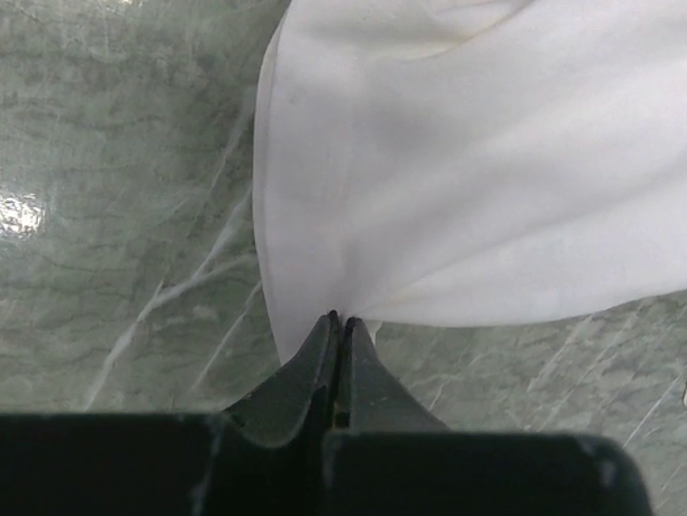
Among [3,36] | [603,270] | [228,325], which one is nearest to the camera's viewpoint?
[3,36]

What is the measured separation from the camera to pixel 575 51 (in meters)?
0.169

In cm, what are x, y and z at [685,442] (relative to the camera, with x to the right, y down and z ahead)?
(23.1, 12.5, 33.1)

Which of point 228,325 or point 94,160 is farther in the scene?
point 228,325

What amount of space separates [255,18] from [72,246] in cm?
8.7

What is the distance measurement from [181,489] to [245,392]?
16.9 cm

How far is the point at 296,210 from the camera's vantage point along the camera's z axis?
169 millimetres

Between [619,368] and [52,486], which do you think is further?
[619,368]

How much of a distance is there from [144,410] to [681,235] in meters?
0.234

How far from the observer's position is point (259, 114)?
0.161 m

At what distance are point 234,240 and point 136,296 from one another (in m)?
0.036

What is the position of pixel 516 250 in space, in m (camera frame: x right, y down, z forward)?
(0.067, -0.003, 0.196)

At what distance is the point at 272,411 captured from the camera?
81mm

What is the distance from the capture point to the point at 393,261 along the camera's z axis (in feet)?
0.599

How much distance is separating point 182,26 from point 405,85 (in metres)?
0.068

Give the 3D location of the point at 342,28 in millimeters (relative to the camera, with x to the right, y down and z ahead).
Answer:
(0, -68, 154)

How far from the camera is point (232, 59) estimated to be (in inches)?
6.10

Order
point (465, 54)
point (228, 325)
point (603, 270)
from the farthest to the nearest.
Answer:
point (603, 270) → point (228, 325) → point (465, 54)

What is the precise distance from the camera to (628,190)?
201 millimetres

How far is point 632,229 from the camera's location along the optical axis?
211mm

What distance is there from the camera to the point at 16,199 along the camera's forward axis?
0.147m

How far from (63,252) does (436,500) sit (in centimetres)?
15.6

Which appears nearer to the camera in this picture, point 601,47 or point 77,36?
point 77,36
